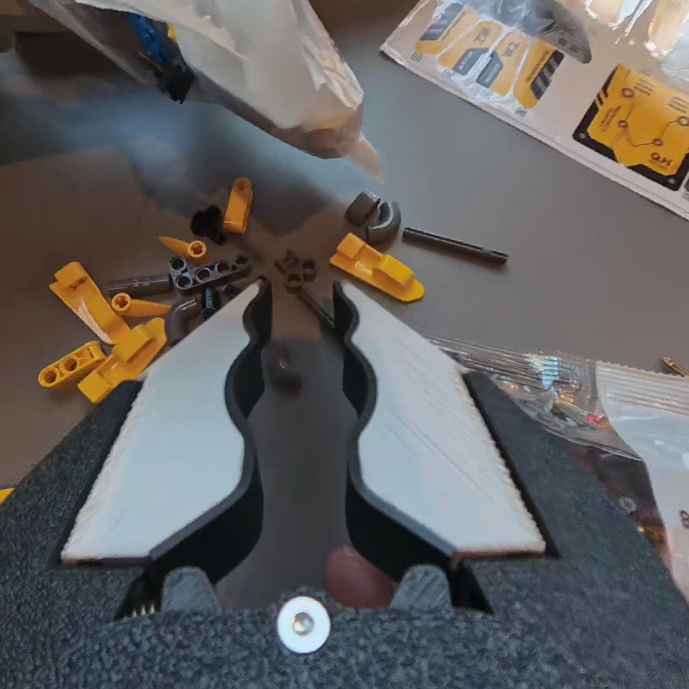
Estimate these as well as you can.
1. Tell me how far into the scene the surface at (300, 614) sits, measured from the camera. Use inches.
The surface at (300, 614) sits about 2.1 inches away.
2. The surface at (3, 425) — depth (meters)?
The depth is 0.158 meters.
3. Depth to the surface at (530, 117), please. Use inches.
Roughly 8.6 inches from the viewpoint.
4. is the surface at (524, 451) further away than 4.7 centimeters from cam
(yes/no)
Yes.
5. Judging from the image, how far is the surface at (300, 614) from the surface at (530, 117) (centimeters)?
That's roughly 23.3 centimeters.
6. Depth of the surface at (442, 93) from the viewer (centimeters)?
Looks like 21.7 centimeters.
